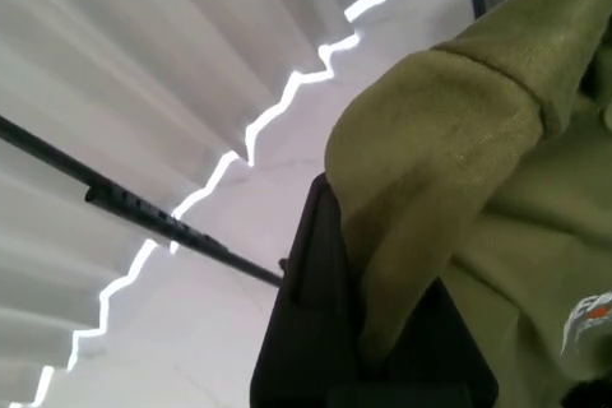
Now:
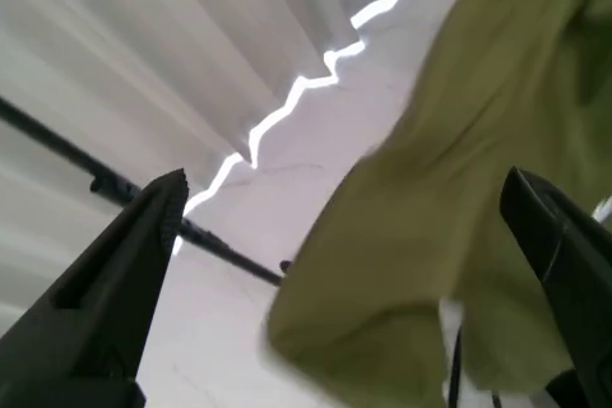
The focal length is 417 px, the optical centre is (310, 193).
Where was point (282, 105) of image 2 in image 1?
[278, 101]
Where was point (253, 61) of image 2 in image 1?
[246, 58]
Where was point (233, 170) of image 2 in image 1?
[230, 168]
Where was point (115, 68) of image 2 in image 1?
[107, 69]
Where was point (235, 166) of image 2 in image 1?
[231, 164]
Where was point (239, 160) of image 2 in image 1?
[235, 157]
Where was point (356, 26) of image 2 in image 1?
[350, 19]
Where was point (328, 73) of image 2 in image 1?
[323, 67]
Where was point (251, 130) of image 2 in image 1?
[247, 128]
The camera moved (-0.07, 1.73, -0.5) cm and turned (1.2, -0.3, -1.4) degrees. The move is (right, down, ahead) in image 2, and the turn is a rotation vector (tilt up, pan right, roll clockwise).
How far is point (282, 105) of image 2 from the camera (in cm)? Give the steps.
Match in image 1: (278, 101)
Lens distortion: small
Corrected for the turn = (278, 101) rotated by (-1.2, 0.3, 1.4) degrees = (282, 109)
Disparity in y = 109 - 105 = 4 px, too small to triangulate
Depth ≈ 151.5 cm
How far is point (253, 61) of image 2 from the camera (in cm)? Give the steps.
Match in image 1: (246, 58)
Lens distortion: small
Corrected for the turn = (246, 58) rotated by (-1.2, 0.3, 1.4) degrees = (252, 66)
Disparity in y = 66 - 61 = 5 px, too small to triangulate
Depth ≈ 135.4 cm
